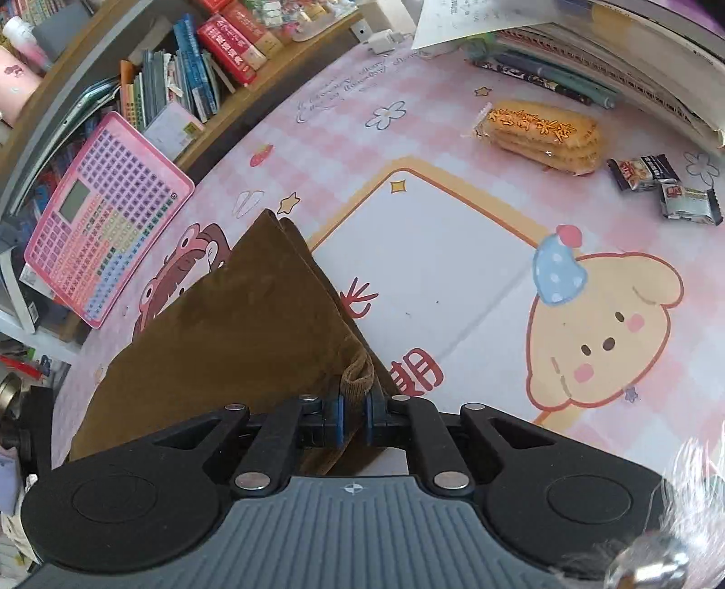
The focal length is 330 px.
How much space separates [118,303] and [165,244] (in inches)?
5.70

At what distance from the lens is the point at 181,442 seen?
0.07m

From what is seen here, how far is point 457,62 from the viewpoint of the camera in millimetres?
273

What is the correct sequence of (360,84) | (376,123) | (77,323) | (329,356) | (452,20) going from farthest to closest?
(77,323) → (360,84) → (376,123) → (452,20) → (329,356)

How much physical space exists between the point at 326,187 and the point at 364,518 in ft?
0.88

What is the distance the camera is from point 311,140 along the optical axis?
0.33 metres

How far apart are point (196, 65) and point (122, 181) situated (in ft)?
0.74

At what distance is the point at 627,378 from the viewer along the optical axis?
11.2 cm

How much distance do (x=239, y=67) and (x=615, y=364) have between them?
23.99 inches

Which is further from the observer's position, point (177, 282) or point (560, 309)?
point (177, 282)

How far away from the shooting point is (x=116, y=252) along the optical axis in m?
0.45

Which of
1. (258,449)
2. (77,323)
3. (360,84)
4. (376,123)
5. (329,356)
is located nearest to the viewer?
(258,449)

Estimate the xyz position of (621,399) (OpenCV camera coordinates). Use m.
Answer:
(0.120, 0.043, 0.110)

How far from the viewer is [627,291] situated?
125mm

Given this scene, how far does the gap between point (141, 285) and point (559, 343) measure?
1.631ft

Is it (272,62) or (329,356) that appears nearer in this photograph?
(329,356)

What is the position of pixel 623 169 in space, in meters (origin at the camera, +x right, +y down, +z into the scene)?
(0.161, -0.078, 0.139)

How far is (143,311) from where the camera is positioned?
15.08 inches

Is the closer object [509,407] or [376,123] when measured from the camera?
[509,407]

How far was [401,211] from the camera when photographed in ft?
0.73

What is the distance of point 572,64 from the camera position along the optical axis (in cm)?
17.4

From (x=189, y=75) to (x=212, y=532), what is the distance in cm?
61.6

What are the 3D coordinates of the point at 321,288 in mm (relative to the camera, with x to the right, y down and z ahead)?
(-18, -8, 212)
